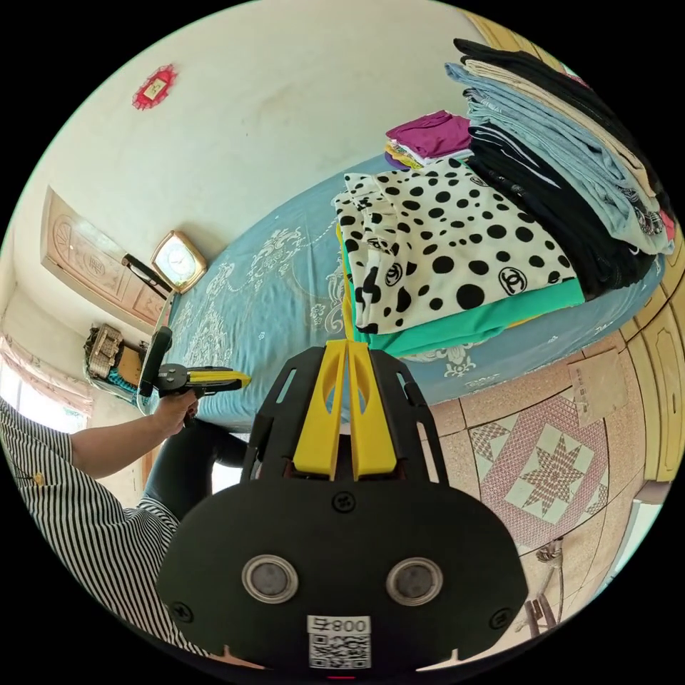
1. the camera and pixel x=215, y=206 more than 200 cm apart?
no
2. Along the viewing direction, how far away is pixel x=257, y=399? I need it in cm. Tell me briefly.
Approximately 46.4 cm.
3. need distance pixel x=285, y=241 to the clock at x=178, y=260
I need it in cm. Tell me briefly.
They're about 103.8 cm apart.
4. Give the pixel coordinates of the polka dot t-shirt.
x=442, y=250
